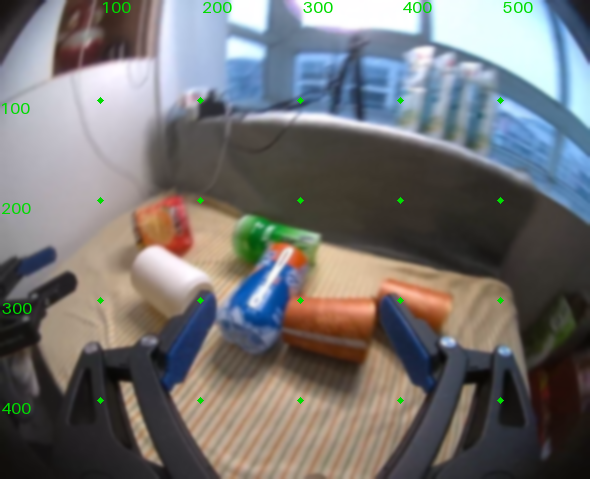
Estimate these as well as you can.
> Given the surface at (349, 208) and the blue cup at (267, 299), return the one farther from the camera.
surface at (349, 208)
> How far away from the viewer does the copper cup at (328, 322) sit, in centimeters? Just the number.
19.5
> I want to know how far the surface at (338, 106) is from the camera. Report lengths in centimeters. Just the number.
43.1
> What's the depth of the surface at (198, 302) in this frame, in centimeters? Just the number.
9.6
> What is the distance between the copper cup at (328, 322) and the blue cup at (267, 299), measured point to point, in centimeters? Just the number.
6.2
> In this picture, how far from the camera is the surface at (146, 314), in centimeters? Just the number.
24.1
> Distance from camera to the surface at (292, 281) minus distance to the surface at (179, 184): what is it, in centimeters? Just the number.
-30.6
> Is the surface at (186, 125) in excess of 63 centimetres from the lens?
no
